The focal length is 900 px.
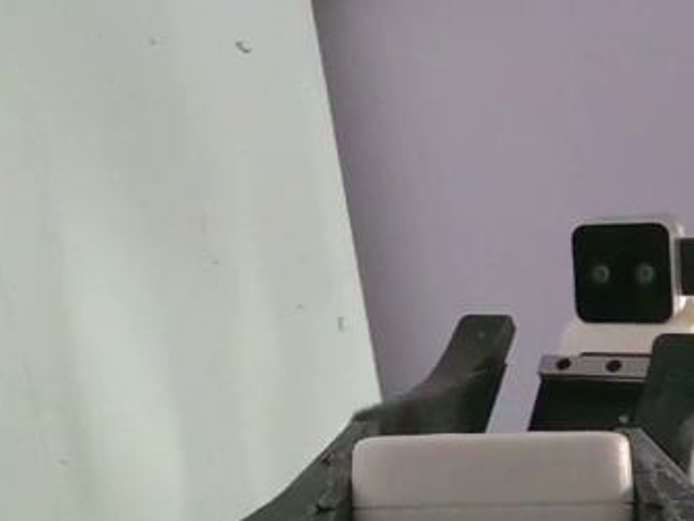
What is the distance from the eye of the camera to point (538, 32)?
3.154 ft

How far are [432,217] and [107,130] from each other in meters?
0.41

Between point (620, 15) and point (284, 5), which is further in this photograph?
point (284, 5)

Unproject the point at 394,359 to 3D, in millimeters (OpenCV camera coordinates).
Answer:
(56, 111, 1002)

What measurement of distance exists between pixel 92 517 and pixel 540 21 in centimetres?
67.1

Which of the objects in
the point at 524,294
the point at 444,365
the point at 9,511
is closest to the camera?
the point at 444,365

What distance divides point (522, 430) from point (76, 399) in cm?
48.5

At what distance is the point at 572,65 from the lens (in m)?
0.94

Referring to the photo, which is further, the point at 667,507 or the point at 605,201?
the point at 605,201

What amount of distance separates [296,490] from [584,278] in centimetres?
26.2

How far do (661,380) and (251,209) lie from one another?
0.57 m

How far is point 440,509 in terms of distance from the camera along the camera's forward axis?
0.378ft

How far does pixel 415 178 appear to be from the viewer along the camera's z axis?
3.329 feet

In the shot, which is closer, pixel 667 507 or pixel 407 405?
pixel 667 507

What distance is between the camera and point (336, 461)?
0.410 feet

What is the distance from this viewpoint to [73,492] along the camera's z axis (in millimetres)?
577

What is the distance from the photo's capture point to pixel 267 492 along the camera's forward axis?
740mm

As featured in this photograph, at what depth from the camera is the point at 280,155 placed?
89.7 cm

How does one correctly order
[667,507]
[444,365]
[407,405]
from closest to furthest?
[667,507] → [407,405] → [444,365]

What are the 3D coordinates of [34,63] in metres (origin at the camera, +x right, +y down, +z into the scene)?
(-0.202, -0.129, 0.652)

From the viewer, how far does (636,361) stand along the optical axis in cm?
32.1

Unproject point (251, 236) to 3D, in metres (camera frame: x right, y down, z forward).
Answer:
(-0.079, -0.020, 0.817)

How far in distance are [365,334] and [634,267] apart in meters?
0.62
